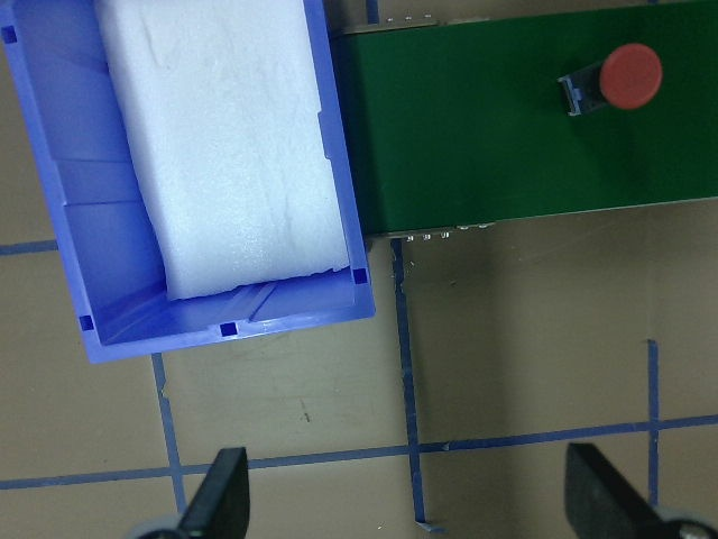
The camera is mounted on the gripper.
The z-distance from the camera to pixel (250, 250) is 44.6 cm.
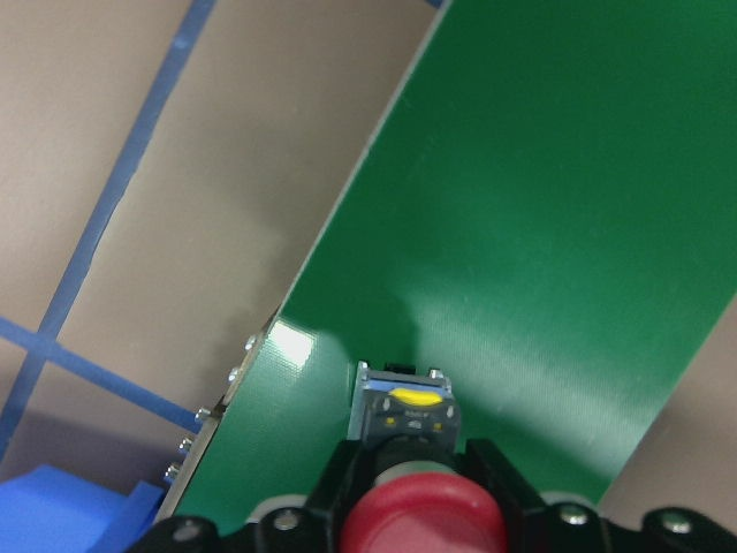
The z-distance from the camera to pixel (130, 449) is 28.0 cm.
